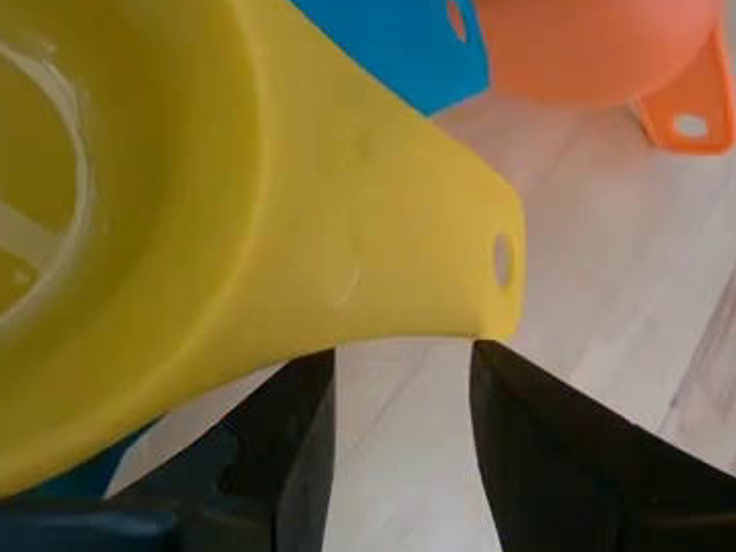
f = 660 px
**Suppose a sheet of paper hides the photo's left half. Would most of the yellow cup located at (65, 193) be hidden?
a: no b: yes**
b

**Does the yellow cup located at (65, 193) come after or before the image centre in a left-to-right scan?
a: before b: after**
a

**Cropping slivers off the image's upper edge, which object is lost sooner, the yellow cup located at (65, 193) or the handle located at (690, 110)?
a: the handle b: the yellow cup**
a

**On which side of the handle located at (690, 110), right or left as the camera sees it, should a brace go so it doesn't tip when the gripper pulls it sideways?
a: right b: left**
b

